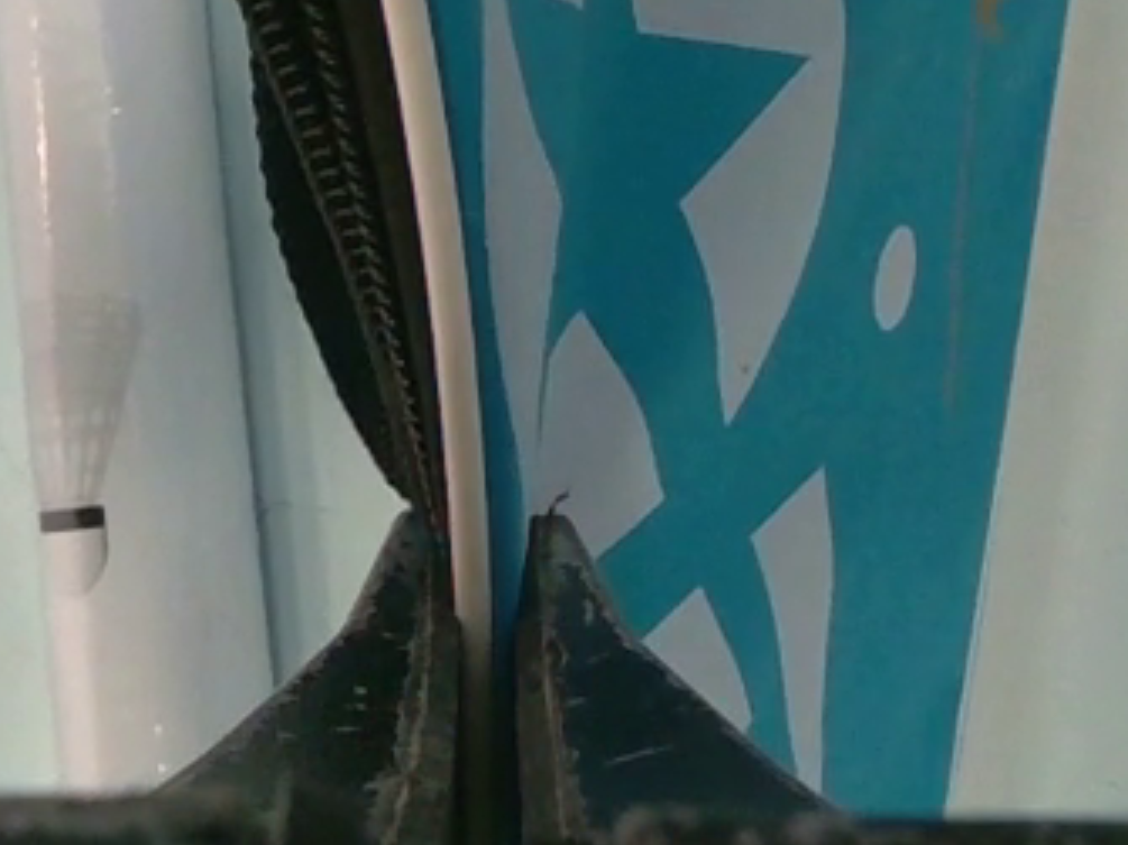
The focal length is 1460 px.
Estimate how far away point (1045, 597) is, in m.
0.319
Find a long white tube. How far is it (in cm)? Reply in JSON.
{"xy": [163, 674], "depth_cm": 40.2}
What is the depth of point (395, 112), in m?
0.103
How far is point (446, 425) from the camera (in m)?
0.111
